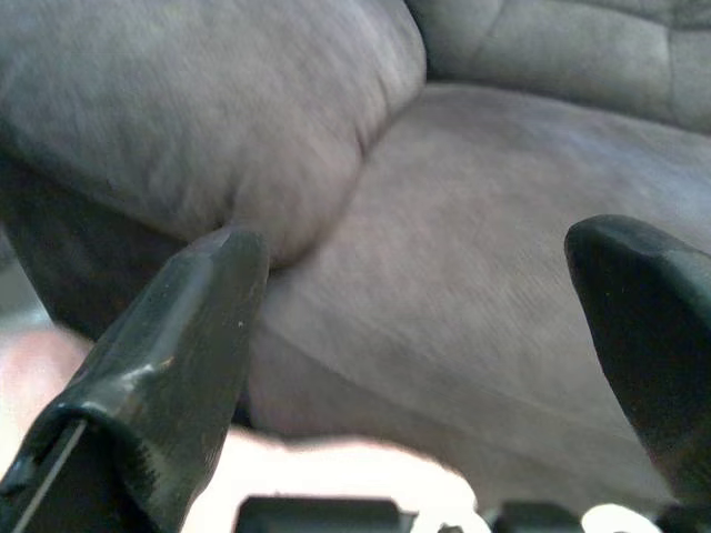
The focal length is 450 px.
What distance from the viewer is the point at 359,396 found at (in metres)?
0.299

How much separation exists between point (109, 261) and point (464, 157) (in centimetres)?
29.5

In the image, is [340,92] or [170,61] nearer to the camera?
[170,61]

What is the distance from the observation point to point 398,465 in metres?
0.299

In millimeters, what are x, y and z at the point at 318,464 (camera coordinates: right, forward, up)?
(-26, 309, -148)

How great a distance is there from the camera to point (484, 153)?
0.392m

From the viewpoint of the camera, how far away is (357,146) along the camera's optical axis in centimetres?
33.2

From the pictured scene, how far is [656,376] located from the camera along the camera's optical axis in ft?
0.238

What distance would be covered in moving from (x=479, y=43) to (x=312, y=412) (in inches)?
21.63

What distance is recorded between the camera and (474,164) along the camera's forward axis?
0.377 m

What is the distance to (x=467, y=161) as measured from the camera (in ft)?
1.245

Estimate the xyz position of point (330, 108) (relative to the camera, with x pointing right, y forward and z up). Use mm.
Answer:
(-17, 293, 95)

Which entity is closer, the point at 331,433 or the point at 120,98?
the point at 120,98

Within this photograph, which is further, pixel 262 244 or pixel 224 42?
pixel 224 42

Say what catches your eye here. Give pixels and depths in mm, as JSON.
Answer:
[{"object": "seat cushion", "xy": [500, 289], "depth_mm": 293}]

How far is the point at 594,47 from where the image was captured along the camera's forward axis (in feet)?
1.995

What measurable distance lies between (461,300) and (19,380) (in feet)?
1.114

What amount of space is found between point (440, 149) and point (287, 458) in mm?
282
